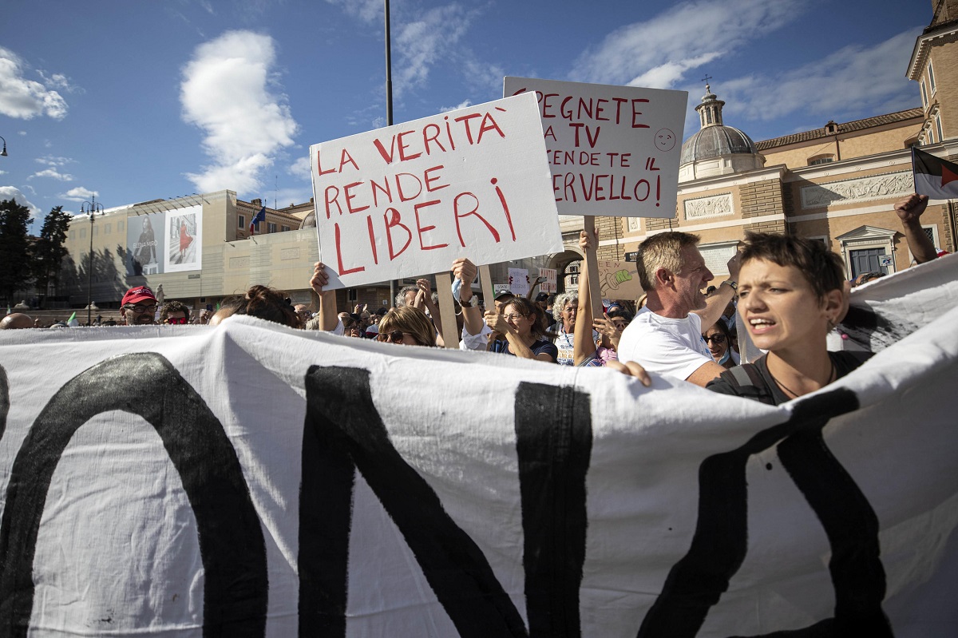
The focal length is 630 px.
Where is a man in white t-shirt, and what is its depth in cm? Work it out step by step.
Location: (675, 308)
Endpoints: (671, 375), (679, 231)
Size in pixels = sqrt((679 - 671)^2 + (375 - 231)^2) = 144 px
True size ≈ 47.8 cm
Distance from the camera = focal length * true size / size in pixels = 630 * 47.8 / 144 = 209.1 cm
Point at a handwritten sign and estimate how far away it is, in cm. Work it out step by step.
Location: (434, 195)
Endpoints: (317, 221), (547, 168)
Size in pixels = sqrt((547 - 317)^2 + (221 - 168)^2) = 236 px
True size ≈ 88.4 cm
Distance from the camera = focal length * true size / size in pixels = 630 * 88.4 / 236 = 236.0 cm
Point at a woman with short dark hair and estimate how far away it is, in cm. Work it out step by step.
Location: (789, 319)
Endpoints: (782, 402), (796, 239)
Size in pixels = sqrt((796 - 782)^2 + (402 - 239)^2) = 164 px
True size ≈ 37.6 cm
Distance from the camera = focal length * true size / size in pixels = 630 * 37.6 / 164 = 144.4 cm
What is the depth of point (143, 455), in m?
1.548
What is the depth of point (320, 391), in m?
1.468
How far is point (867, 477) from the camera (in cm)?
125.6
